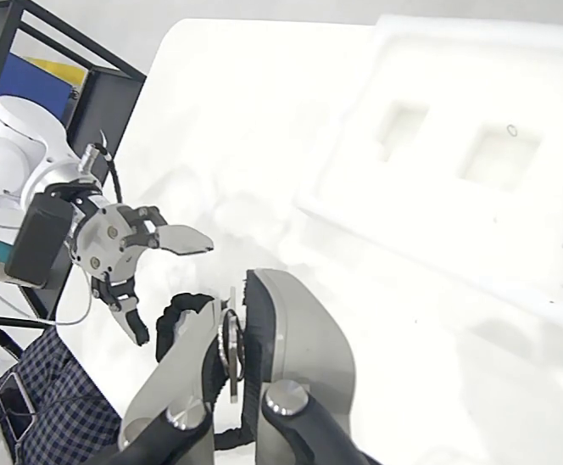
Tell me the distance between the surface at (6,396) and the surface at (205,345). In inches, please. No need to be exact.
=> 39 inches.
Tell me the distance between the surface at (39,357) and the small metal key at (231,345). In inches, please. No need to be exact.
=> 37 inches.
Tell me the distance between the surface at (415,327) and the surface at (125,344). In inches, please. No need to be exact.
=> 17 inches.
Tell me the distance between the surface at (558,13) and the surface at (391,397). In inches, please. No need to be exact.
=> 39 inches.
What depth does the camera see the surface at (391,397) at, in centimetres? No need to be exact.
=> 36 centimetres.
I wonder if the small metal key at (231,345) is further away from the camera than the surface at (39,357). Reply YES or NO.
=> NO.
